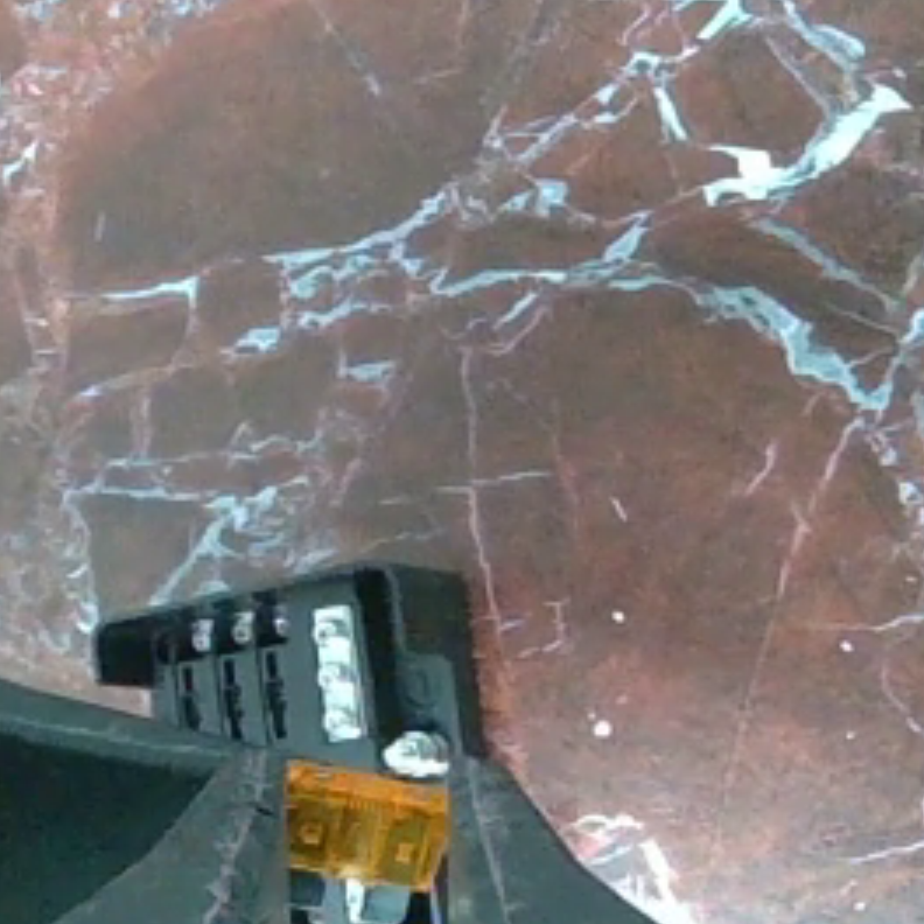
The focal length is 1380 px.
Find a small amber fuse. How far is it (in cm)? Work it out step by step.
Position in the image: (379, 831)
Endpoints: (354, 877), (373, 774)
Apparent size = √((373 − 354)² + (877 − 774)²) = 105 px
True size ≈ 1.2 cm
Depth = focal length × true size ÷ apparent size = 1380 × 1.2 ÷ 105 = 15.8 cm
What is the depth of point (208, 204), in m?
0.361
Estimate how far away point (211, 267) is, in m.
0.360
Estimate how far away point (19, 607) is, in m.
0.393
